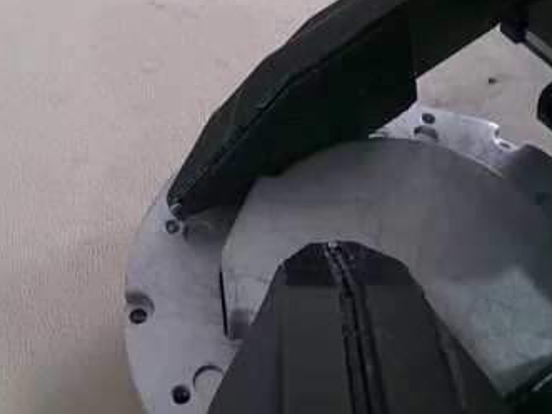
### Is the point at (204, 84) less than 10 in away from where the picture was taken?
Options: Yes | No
Yes

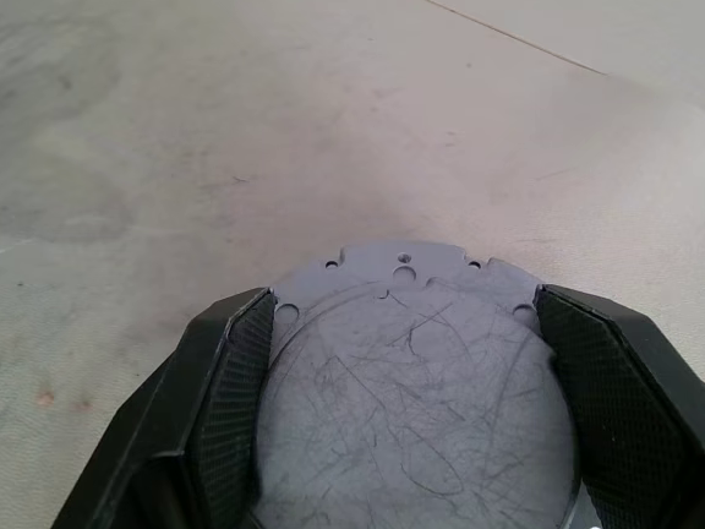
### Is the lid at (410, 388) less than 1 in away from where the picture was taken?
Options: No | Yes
No

